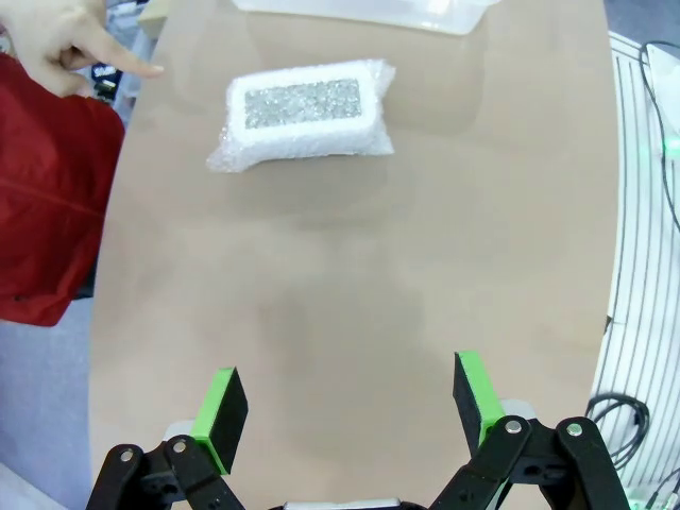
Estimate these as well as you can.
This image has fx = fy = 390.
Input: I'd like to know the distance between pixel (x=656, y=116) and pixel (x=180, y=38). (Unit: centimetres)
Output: A straight line from pixel (x=656, y=116) to pixel (x=180, y=38) would be 77.7 centimetres long.
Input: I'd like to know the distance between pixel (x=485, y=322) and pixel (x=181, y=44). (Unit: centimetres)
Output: A straight line from pixel (x=485, y=322) to pixel (x=181, y=44) would be 48.7 centimetres long.
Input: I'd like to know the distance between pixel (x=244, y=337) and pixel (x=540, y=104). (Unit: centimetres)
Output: A straight line from pixel (x=244, y=337) to pixel (x=540, y=104) would be 41.7 centimetres long.
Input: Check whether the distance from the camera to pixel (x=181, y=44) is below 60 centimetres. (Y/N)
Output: Y
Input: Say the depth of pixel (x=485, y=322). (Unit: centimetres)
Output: From the viewpoint of this photo, pixel (x=485, y=322) is 37.3 centimetres away.
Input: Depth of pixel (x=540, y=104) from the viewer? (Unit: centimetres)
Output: Pixel (x=540, y=104) has a depth from the camera of 37.6 centimetres.
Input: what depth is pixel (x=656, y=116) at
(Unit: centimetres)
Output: The scene depth at pixel (x=656, y=116) is 49.2 centimetres.
